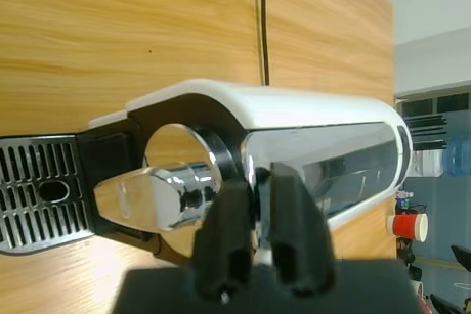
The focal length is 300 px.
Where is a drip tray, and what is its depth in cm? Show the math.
Position in the image: (24, 194)
Opposite edges: (10, 137), (37, 251)
Span in the image = √((37 − 10)² + (251 − 137)²) = 117 px
Physical span ≈ 8.3 cm
Depth = focal length × physical span ÷ span in the image = 300 × 8.3 ÷ 117 = 21.3 cm
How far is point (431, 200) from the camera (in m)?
2.126
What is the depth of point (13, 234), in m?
0.212
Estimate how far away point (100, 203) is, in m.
0.147
